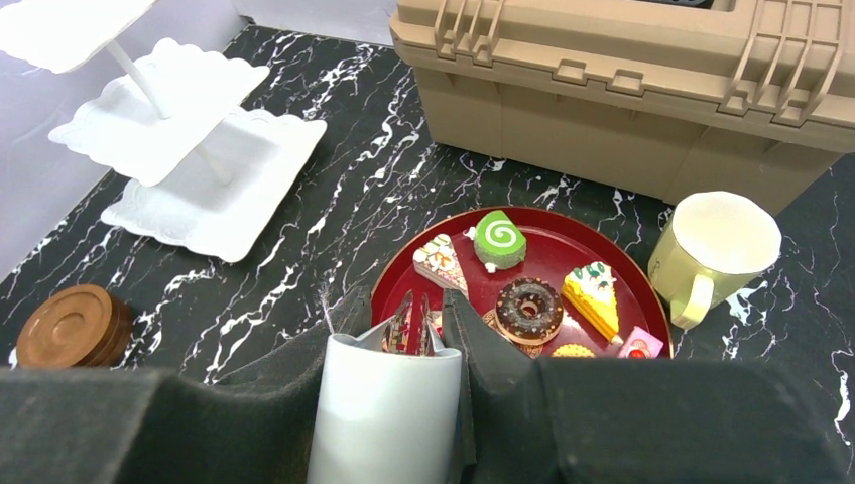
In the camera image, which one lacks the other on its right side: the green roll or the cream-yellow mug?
The cream-yellow mug.
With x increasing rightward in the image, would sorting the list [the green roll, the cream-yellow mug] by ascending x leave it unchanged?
Yes.
